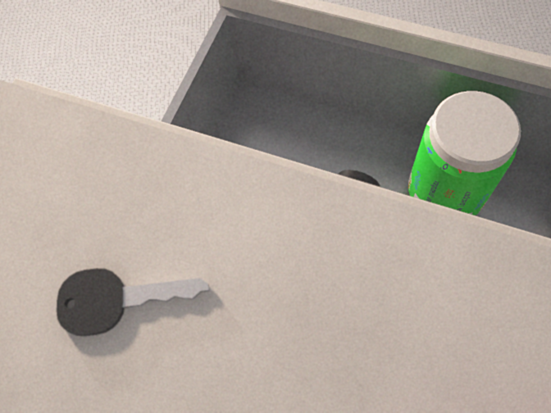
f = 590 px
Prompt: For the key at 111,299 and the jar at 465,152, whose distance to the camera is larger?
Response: I'd go with the jar.

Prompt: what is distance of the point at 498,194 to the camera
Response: About 511 mm from the camera.

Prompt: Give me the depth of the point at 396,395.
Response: Close to 199 mm.

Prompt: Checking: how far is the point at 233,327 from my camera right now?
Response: I'd say 212 mm.

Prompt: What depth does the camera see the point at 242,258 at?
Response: Maybe 223 mm.

